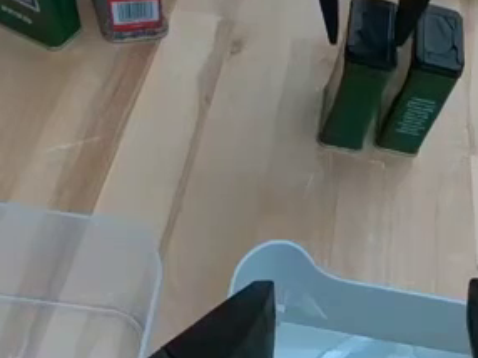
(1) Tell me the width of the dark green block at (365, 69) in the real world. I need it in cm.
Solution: 3.1
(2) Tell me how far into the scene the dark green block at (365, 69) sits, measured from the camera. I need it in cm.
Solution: 30.8
